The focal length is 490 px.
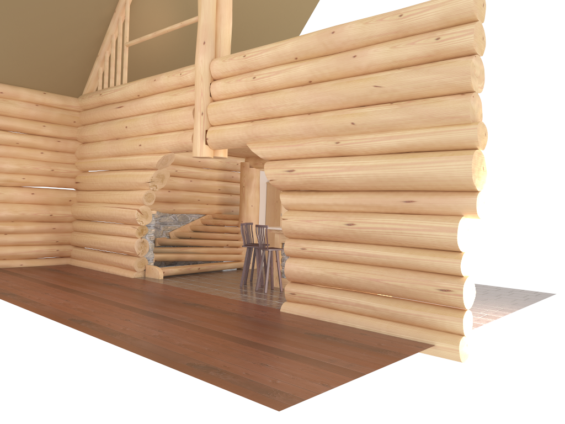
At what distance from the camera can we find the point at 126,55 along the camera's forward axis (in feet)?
38.6

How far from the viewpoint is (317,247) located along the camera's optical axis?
7.52 m

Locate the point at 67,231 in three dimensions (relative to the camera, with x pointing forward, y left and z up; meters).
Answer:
(12.88, 5.67, -0.52)

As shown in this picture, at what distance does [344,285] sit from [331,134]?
7.49 ft

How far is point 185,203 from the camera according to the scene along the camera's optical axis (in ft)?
44.1

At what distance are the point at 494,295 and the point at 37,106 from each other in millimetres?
11526

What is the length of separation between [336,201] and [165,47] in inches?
333

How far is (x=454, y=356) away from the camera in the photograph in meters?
6.00

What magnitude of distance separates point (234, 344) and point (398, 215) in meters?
2.77

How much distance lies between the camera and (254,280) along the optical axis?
36.6ft

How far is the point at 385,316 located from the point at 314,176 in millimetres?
2310

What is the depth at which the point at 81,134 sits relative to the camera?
1267 centimetres

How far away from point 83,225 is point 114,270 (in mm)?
1918

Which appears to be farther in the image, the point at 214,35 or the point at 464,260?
the point at 214,35

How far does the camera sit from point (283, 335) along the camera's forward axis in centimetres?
636

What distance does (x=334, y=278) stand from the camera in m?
7.23

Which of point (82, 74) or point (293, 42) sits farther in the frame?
point (82, 74)

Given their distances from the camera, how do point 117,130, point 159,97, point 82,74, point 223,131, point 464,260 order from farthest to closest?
1. point 82,74
2. point 117,130
3. point 159,97
4. point 223,131
5. point 464,260

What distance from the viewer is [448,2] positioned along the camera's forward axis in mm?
6257

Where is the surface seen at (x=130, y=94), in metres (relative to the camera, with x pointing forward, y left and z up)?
(11.31, 3.51, 2.72)

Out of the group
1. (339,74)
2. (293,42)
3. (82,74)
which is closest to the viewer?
(339,74)

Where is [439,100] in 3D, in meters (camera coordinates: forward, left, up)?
(6.32, -2.03, 1.44)

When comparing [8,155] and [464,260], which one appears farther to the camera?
[8,155]
